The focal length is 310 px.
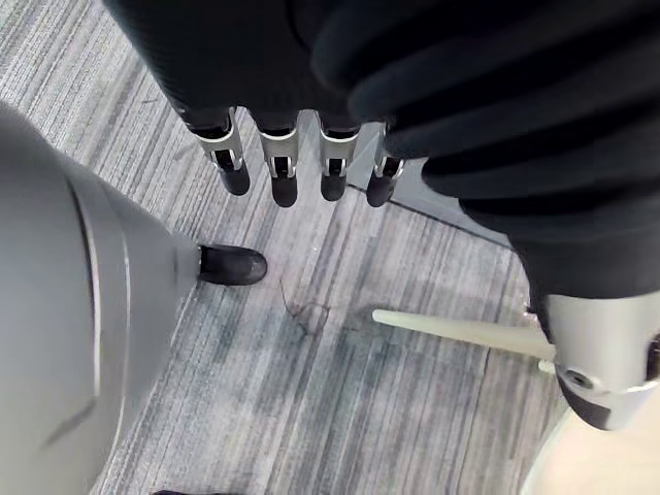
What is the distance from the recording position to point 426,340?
0.64m

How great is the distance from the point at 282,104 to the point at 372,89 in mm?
33

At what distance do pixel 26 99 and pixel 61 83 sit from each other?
59 mm

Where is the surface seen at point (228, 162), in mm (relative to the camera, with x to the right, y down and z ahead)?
(-56, -47, 157)

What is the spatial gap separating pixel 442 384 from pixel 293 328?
1.081 ft

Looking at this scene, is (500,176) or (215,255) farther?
(215,255)

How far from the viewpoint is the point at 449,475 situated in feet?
2.04

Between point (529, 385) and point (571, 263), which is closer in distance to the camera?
point (571, 263)

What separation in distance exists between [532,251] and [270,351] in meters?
0.51

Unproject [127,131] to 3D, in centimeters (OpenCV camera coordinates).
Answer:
(-36.0, -21.3, 53.2)

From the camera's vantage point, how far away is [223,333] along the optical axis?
53.7 cm

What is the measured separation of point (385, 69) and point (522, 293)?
773 millimetres

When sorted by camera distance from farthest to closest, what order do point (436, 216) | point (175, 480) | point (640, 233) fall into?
point (436, 216)
point (175, 480)
point (640, 233)

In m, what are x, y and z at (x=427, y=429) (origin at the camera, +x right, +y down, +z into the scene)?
(0.174, 0.341, 0.618)

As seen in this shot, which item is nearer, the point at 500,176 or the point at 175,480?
the point at 500,176

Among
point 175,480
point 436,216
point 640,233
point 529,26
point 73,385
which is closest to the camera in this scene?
point 529,26

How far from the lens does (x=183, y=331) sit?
0.52 metres

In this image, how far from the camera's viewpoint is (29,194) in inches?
5.70

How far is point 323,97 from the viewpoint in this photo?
0.312 feet

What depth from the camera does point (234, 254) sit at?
52.8 cm

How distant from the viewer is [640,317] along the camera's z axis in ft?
0.39

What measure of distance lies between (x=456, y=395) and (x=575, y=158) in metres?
0.67

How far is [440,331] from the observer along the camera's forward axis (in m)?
0.41
